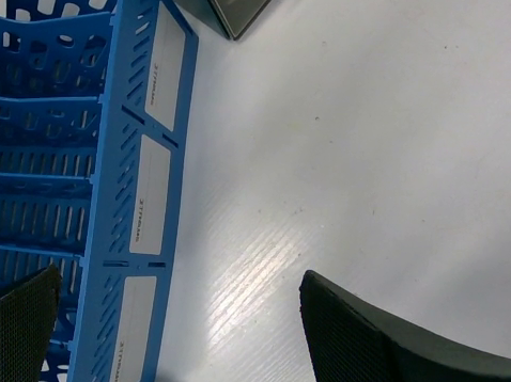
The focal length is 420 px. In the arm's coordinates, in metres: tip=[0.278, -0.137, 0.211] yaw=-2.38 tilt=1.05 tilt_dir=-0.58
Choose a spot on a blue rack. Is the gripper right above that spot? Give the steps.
Blue rack: pixel (20, 112)
Where the gripper would land: (281, 280)
Gap right in the picture ≈ -0.171 m
Gap up in the picture ≈ 0.122 m
Picture right, in the arm's axes = (cos(yaw), sin(yaw)) = (cos(-2.38), sin(-2.38)) = (-0.724, -0.690)
Picture up, in the arm's axes = (-sin(yaw), cos(yaw)) = (0.690, -0.724)
Move = gap right * picture right + gap up * picture up = -0.171 * (-0.724, -0.690) + 0.122 * (0.690, -0.724) = (0.208, 0.030) m
Target = tip + move = (0.278, -0.137) + (0.208, 0.030) = (0.486, -0.107) m
Length of the move = sqrt(0.208^2 + 0.030^2) = 0.210 m
Lined up (within 0.02 m)? 0.210 >= 0.02, so no
